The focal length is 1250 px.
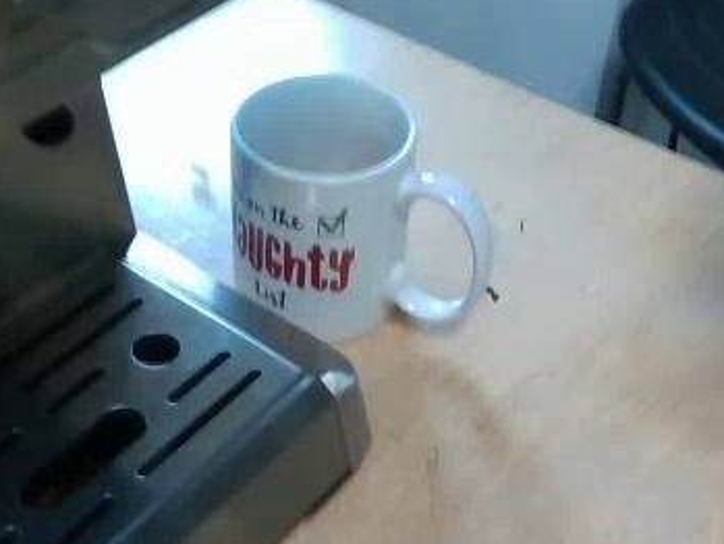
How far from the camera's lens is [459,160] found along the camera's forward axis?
0.686 meters

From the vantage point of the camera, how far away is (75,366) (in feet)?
1.557

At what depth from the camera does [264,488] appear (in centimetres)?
45.5

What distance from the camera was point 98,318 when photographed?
494 millimetres

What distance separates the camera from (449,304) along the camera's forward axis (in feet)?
1.917

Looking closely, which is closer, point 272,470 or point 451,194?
point 272,470

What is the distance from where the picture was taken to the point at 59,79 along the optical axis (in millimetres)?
306

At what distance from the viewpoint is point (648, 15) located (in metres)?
1.200

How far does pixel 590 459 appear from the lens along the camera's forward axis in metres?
0.532

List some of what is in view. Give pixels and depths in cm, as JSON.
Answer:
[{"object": "white mug", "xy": [318, 206], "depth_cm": 51.8}, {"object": "pale wooden counter", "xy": [586, 472], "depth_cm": 52.7}]

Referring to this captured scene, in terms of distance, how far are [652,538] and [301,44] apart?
389 millimetres

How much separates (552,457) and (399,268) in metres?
0.109

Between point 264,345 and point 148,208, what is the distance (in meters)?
0.177

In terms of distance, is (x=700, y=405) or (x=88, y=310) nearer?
(x=88, y=310)

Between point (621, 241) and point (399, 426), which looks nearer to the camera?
point (399, 426)

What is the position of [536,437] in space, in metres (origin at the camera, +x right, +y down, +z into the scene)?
(0.074, 0.071, 0.539)

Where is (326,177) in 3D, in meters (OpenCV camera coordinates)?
(-0.014, -0.038, 0.511)

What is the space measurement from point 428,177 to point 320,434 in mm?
126
